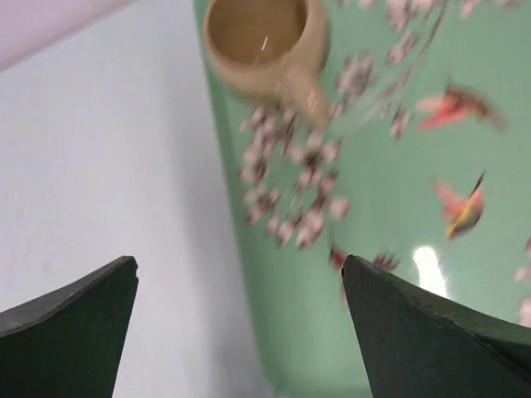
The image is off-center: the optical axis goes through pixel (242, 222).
**Question:** Can you work out the 3D position of the cream glazed ceramic mug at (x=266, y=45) relative to the camera? Please use x right, y up, z forward and give the numbers in mm.
**Answer:** (23, 168, 339)

